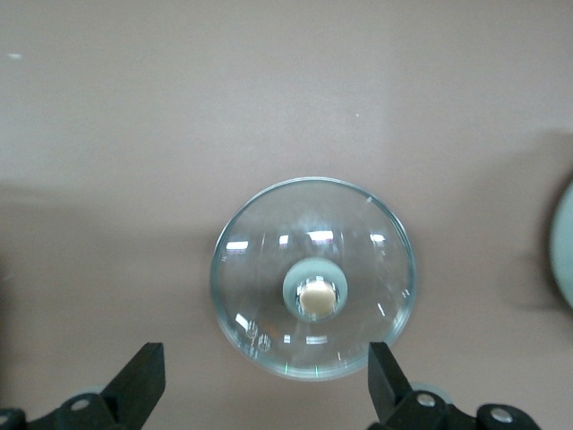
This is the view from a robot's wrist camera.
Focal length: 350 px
the lid at (260,269) depth along approach from fingertips (centimeters)	24.0
L/R offset from the gripper to the lid at (260,269) (centimeters; positive means right)	-2.4
